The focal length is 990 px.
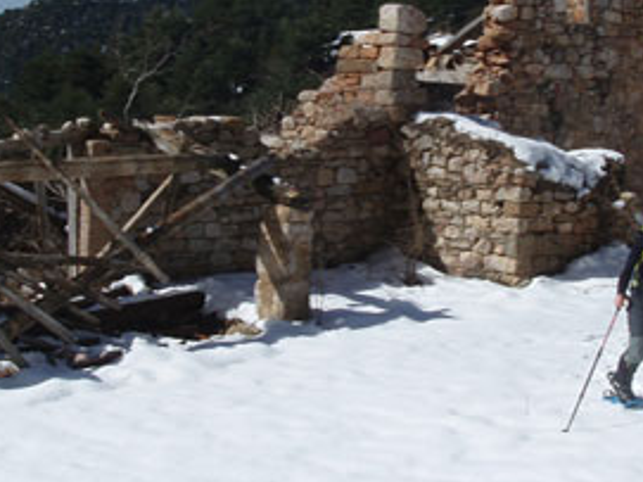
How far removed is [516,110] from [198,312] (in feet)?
17.7

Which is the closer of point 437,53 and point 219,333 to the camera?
point 219,333

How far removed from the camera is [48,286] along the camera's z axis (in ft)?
29.0

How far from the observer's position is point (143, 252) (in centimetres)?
897

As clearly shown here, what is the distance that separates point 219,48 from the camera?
3741cm

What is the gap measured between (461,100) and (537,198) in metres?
2.35

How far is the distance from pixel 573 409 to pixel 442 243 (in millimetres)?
5019

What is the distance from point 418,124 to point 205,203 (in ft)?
11.2

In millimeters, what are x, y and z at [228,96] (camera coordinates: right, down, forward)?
(-3375, -5331, 36547)

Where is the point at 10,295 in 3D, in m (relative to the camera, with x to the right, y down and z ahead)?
(-2.35, 0.40, 7.85)

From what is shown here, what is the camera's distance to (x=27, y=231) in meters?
10.9

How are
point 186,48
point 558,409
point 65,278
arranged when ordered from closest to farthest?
point 558,409 → point 65,278 → point 186,48

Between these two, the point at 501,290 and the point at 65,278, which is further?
the point at 501,290

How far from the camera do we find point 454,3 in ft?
122

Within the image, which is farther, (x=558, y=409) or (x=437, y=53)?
(x=437, y=53)

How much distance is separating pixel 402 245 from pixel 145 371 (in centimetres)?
494

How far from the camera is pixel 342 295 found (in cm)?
1057

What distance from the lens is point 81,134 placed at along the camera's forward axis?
10.4m

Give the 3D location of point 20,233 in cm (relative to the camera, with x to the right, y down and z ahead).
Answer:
(-317, -9, 1088)

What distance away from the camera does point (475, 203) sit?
11.1 m

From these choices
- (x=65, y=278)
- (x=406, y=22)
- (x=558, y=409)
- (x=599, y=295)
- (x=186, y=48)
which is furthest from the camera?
(x=186, y=48)

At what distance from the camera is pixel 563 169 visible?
10858 millimetres

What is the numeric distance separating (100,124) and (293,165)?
217 cm
